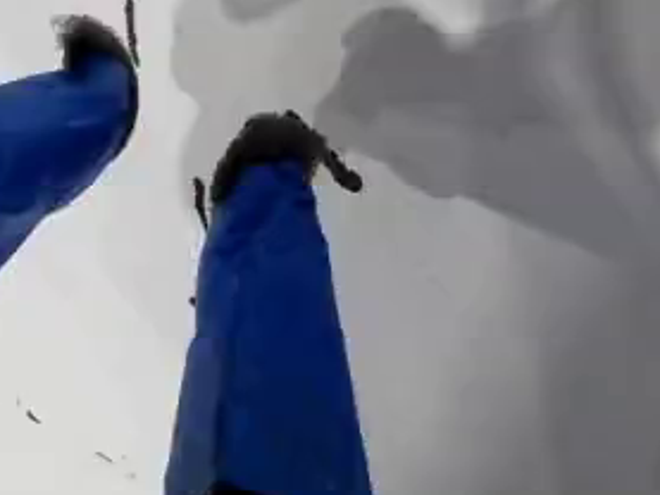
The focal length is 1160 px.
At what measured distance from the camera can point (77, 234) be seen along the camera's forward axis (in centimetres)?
20.8

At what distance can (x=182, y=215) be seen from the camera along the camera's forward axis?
0.620ft

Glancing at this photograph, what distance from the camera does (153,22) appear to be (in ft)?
0.59

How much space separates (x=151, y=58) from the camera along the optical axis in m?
0.18
